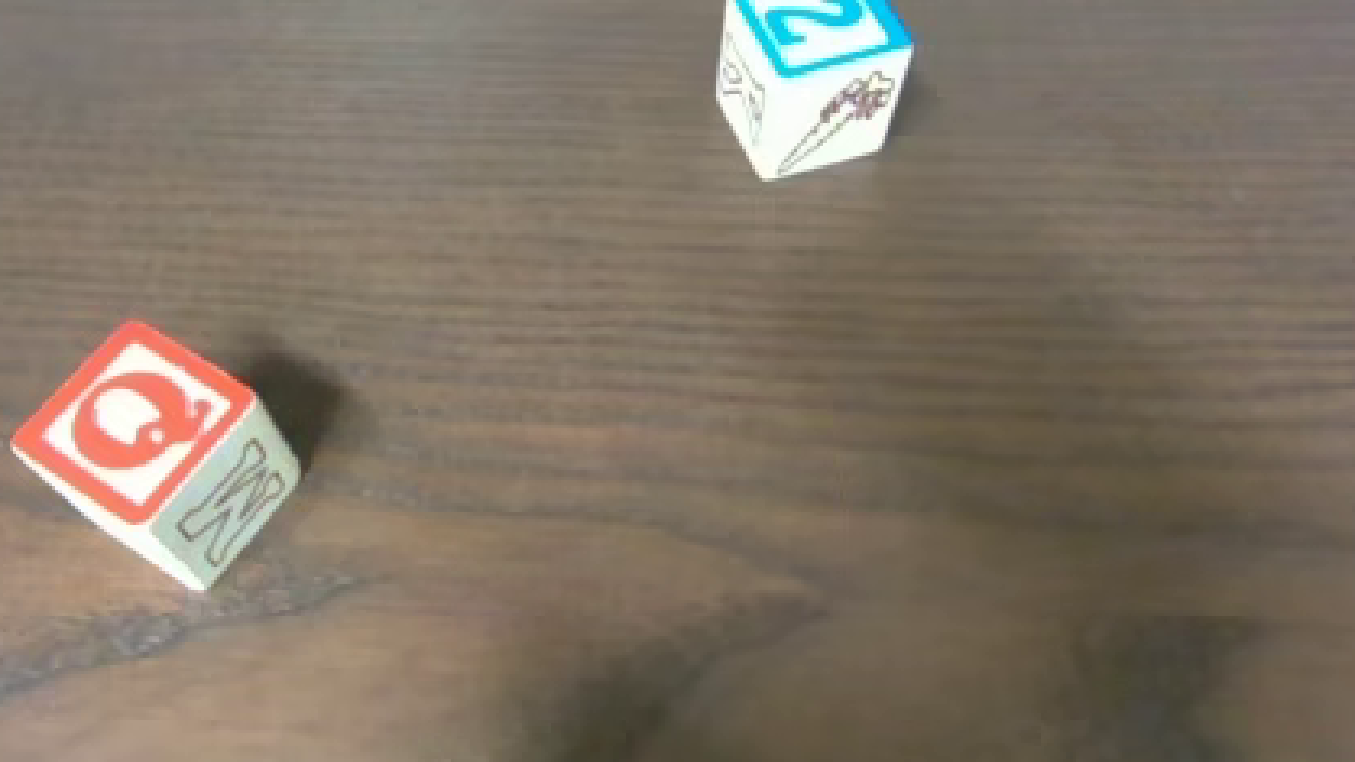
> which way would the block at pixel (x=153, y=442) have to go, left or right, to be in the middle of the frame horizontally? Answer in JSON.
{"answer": "right"}
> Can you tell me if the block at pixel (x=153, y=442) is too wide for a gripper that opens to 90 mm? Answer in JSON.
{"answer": false}
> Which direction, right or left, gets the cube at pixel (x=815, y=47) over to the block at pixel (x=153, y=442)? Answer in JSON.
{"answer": "left"}
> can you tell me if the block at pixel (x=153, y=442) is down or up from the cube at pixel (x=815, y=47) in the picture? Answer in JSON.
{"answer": "down"}
